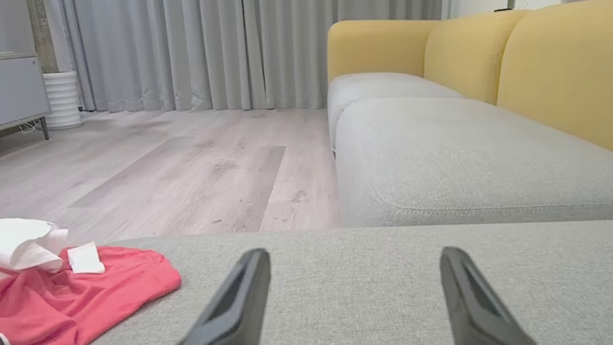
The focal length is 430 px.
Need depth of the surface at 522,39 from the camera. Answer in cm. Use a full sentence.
Looking through the camera, the surface at 522,39 is about 144.4 centimetres away.
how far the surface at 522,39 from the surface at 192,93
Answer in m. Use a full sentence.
A straight line from the surface at 522,39 to the surface at 192,93 would be 2.895 metres long.
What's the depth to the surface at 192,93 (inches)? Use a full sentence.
The distance between the lens and the surface at 192,93 is 149.8 inches.
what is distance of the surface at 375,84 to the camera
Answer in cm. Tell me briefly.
The surface at 375,84 is at a depth of 212.1 centimetres.
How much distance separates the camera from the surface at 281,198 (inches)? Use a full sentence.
Measured from the camera, the surface at 281,198 is 65.0 inches away.
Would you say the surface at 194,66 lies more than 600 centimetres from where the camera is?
No.
